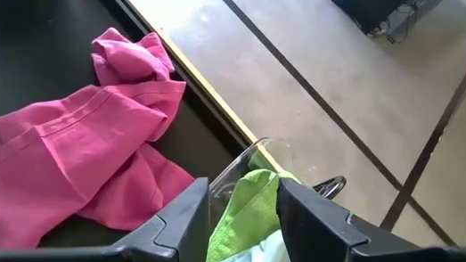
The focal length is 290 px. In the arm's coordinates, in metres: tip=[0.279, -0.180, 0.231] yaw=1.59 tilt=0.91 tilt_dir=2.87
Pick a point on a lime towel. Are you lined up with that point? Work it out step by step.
Lime towel: pixel (241, 202)
Going straight down, the gripper lands at: (150, 257)
Gap right in the image ≈ 0.096 m
Gap up in the image ≈ 0.062 m
Image right, in the arm's axes = (cos(yaw), sin(yaw)) = (cos(1.59), sin(1.59)) = (-0.019, 1.000)
Image up, in the arm's axes = (-sin(yaw), cos(yaw)) = (-1.000, -0.019)
Move = gap right × image right + gap up × image up = 0.096 × (-0.019, 1.000) + 0.062 × (-1.000, -0.019) = (-0.064, 0.095) m
Target = tip + move = (0.279, -0.180) + (-0.064, 0.095) = (0.215, -0.085) m
Length of the move = √((-0.064)² + 0.095²) = 0.115 m
Lined up (within 0.02 m)? 0.115 ≥ 0.02, so no
